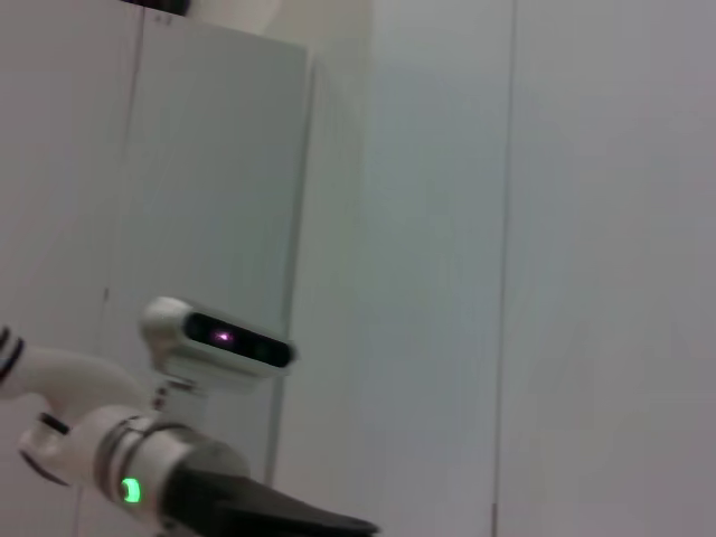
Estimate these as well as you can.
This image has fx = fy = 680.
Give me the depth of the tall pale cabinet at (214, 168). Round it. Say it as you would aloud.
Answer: five feet
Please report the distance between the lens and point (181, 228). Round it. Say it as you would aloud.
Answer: five feet
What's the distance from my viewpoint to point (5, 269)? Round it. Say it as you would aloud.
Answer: five feet
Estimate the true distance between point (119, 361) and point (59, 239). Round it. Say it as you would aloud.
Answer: one foot
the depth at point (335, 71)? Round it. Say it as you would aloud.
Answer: five feet
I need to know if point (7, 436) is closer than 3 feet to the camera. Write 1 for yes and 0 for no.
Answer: 0
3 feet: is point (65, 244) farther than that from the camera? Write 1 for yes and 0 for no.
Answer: 1
